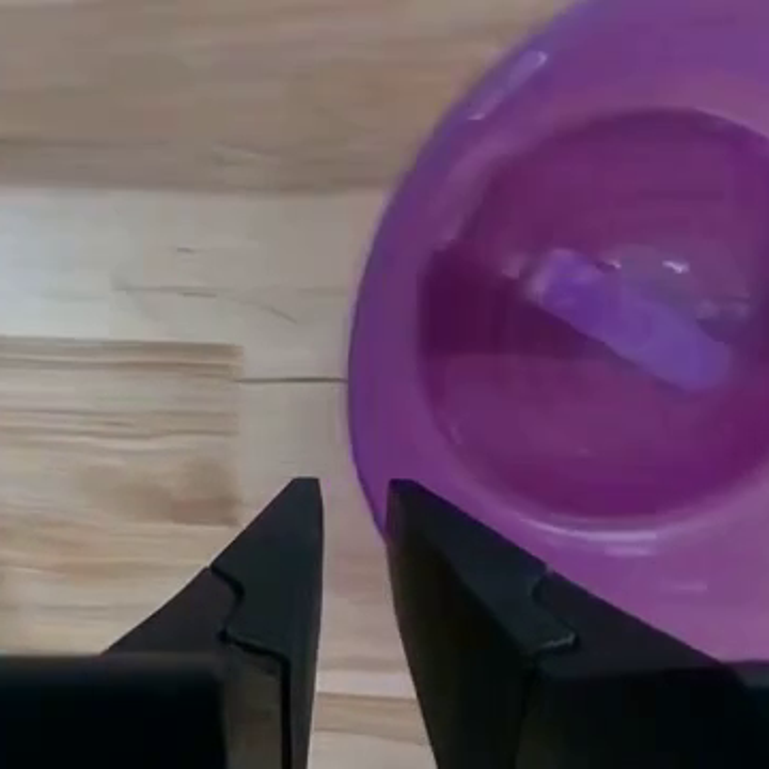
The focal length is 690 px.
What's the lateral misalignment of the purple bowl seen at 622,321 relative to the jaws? 6.3 centimetres to the right
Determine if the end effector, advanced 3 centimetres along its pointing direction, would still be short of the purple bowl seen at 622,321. Yes
